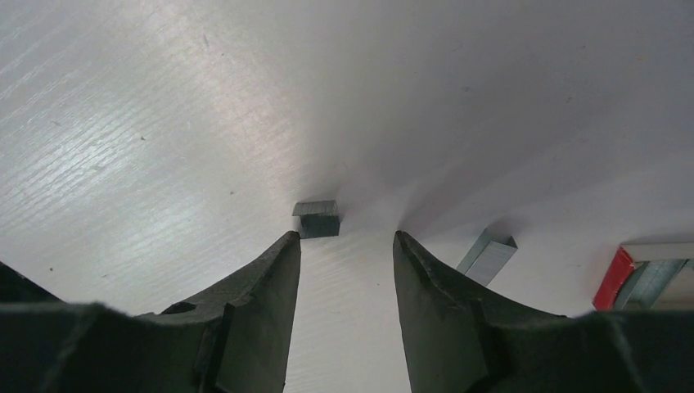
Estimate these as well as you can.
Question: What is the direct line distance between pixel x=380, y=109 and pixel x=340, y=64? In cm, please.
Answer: Around 2.0cm.

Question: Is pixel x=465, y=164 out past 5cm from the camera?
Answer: yes

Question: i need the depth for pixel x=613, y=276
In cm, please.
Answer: Maybe 14.8cm.

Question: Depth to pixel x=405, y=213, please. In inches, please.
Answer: Roughly 5.6in.

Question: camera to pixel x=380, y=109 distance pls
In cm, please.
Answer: About 11.7cm from the camera.

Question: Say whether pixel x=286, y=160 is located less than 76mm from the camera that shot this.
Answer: no

